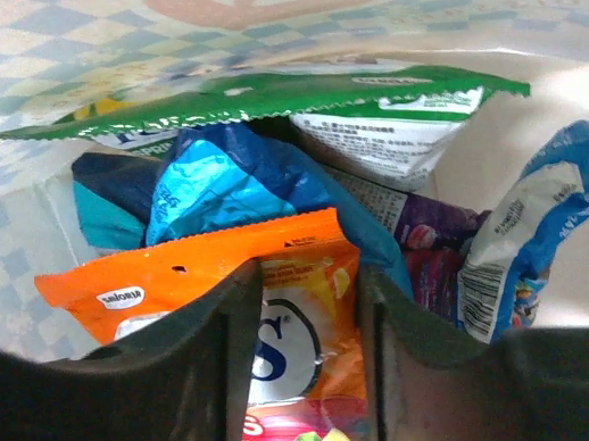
Input: Depth of pixel column 515, row 222 from the viewer?
Output: 5.9 inches
Input: the depth at pixel column 329, row 182?
Output: 6.1 inches
Input: Is it pixel column 337, row 189 or pixel column 75, row 121 that's farther from the camera?
Output: pixel column 337, row 189
